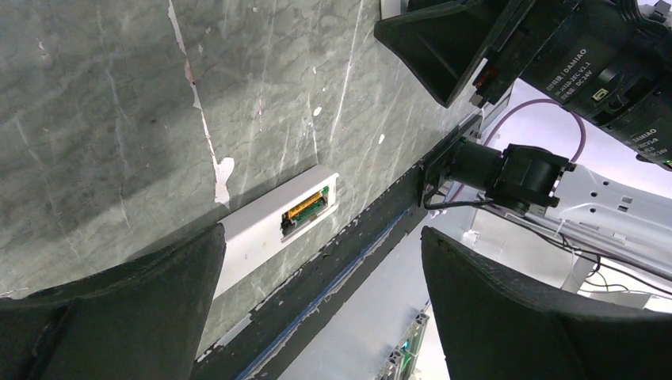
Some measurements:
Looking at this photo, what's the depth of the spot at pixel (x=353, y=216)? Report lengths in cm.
Estimated at 34.7 centimeters.
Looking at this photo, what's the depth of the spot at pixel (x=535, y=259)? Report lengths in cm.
Estimated at 89.4 centimeters.
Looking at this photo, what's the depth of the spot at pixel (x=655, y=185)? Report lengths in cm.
Estimated at 60.1 centimeters.
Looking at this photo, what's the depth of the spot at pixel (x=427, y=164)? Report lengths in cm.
Estimated at 44.2 centimeters.
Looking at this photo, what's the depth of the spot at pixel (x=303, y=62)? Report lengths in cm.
Estimated at 21.0 centimeters.
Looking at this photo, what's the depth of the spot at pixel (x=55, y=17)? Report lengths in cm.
Estimated at 11.4 centimeters.
